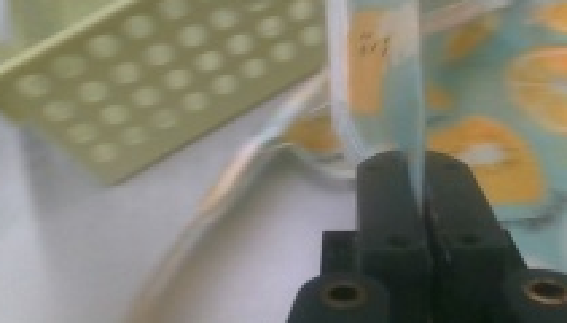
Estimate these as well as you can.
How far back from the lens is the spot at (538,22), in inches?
Roughly 9.1 in from the viewpoint.
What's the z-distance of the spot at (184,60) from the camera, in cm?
It's about 23.6 cm away.
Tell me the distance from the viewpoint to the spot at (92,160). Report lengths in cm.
About 25.6 cm from the camera.
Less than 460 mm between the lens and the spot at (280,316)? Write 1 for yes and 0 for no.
1
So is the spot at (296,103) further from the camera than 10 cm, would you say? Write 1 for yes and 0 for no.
1
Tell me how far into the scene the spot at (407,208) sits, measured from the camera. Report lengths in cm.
Depth: 8.9 cm.
